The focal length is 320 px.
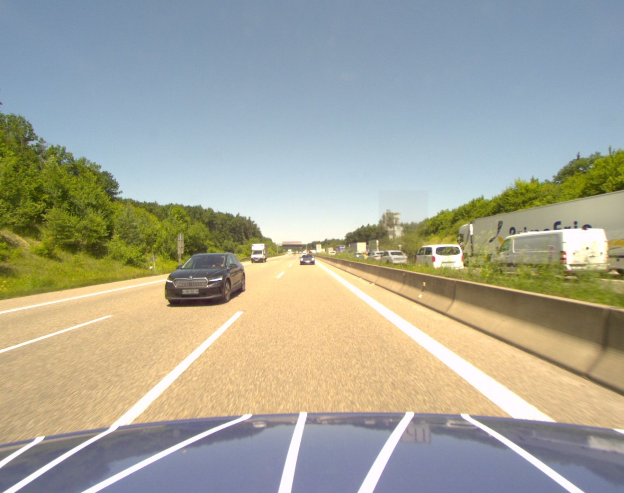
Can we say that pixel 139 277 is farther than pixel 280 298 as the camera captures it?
Yes

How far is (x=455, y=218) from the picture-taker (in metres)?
65.1

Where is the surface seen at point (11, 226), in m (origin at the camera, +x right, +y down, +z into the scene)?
(-22.08, -1.44, 22.55)

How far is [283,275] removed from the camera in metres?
22.9

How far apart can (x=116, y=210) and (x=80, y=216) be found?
625cm

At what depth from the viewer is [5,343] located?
6166 millimetres

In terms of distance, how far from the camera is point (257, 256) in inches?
2090

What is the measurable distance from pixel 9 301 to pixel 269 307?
11.9 meters

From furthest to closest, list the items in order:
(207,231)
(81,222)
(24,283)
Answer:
(207,231)
(81,222)
(24,283)

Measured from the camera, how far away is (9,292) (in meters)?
13.5

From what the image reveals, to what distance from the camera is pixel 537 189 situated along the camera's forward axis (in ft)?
157

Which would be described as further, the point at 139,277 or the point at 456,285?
the point at 139,277

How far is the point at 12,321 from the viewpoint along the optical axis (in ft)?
27.9

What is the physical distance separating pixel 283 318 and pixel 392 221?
26.7ft

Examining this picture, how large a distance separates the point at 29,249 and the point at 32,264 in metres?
2.16

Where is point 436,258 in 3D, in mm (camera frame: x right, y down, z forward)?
(7163, 759, 18446)

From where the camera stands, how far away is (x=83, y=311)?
975cm

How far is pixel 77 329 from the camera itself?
23.7 ft

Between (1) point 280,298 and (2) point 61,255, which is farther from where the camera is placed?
(2) point 61,255

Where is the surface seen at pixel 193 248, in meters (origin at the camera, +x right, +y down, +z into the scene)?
(-18.09, 0.33, 47.41)

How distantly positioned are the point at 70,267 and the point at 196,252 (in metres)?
26.6

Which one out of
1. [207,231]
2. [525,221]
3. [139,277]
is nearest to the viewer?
[525,221]

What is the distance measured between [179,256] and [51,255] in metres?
21.8
